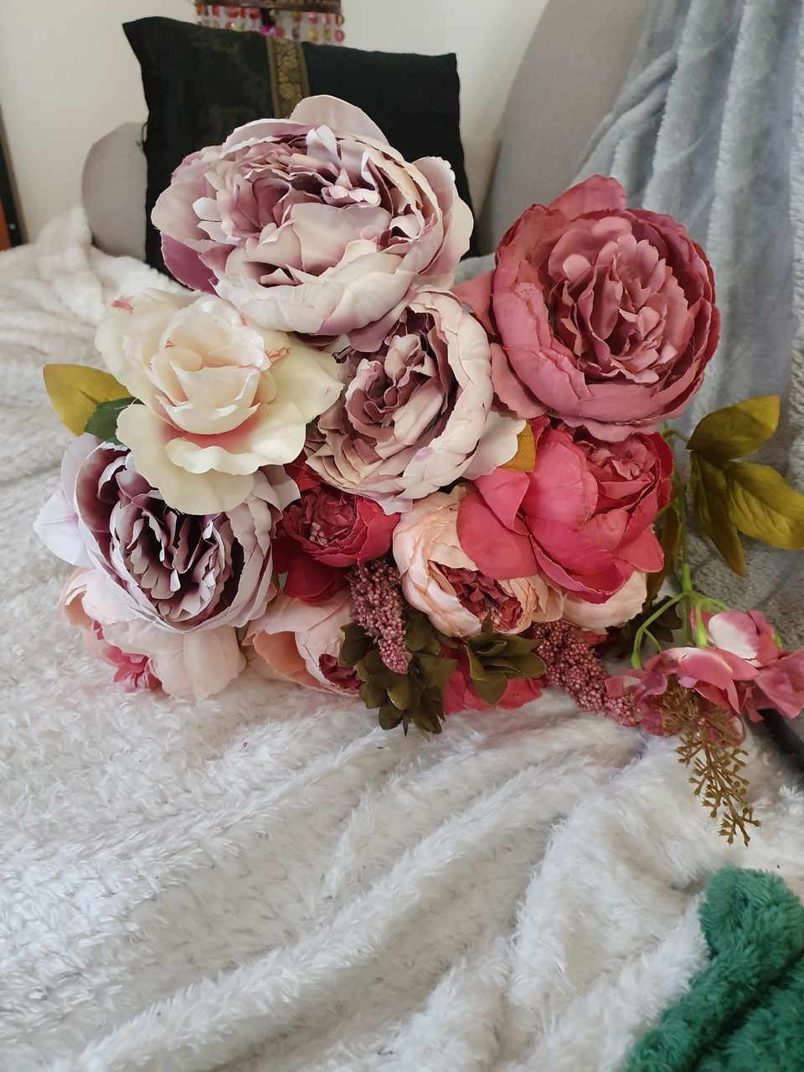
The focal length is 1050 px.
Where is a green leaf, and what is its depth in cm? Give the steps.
Pixel: (715, 512)
Endpoints: (693, 454), (739, 576)
Span in pixels = √((739 − 693)² + (576 − 454)²) = 130 px
True span ≈ 6.3 cm
Depth = focal length × true span ÷ span in pixels = 1050 × 6.3 ÷ 130 = 50.9 cm
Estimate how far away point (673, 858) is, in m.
0.441
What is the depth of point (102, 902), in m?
0.422
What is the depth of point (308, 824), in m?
0.461
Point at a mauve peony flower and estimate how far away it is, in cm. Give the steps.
Pixel: (312, 221)
Endpoints: (152, 214), (471, 228)
Span in pixels = √((471 − 152)² + (228 − 214)²) = 319 px
True span ≈ 12.0 cm
Depth = focal length × true span ÷ span in pixels = 1050 × 12.0 ÷ 319 = 39.5 cm
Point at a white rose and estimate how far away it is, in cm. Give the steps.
Pixel: (209, 395)
Endpoints: (104, 318), (293, 458)
Span in pixels = √((293 − 104)² + (458 − 318)²) = 235 px
True span ≈ 8.6 cm
Depth = focal length × true span ÷ span in pixels = 1050 × 8.6 ÷ 235 = 38.4 cm
